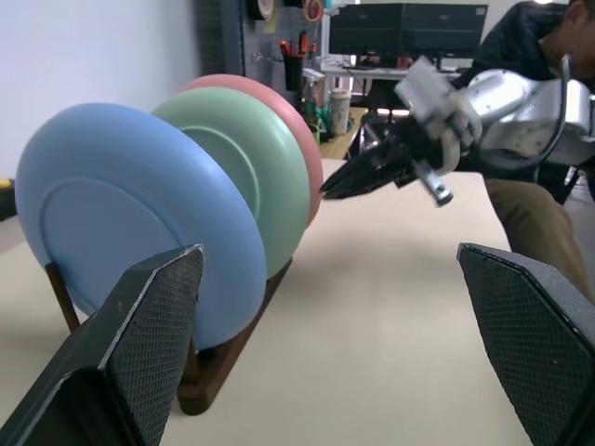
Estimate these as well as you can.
Operator: Tell me how far into the scene the point at [291, 270] sits, measured from the camera.
Robot: Roughly 39.9 cm.
Operator: Work out which of the point at [242, 90] and the seated person @ [534, 212] is closer to the camera.
Robot: It's the point at [242, 90].
Operator: What distance is the point at [162, 235] from the camera at?
Robot: 21.0 cm or so.
Operator: Is the point at [21, 176] nearer to the camera than the point at [388, 348], or the other way round?
Robot: I'd say the point at [21, 176].
Operator: Quick one: depth of the point at [216, 120]?
Robot: Maybe 28.9 cm.
Operator: Kindly provide the distance between the point at [216, 120] and the seated person @ [534, 212].
Robot: Looks like 80.3 cm.
Operator: How far away from the viewer does the point at [502, 131] sit?
Robot: The depth is 34.1 cm.
Operator: What is the distance between the point at [291, 270] and the point at [388, 348], measured point to point?
Robot: My estimate is 13.7 cm.
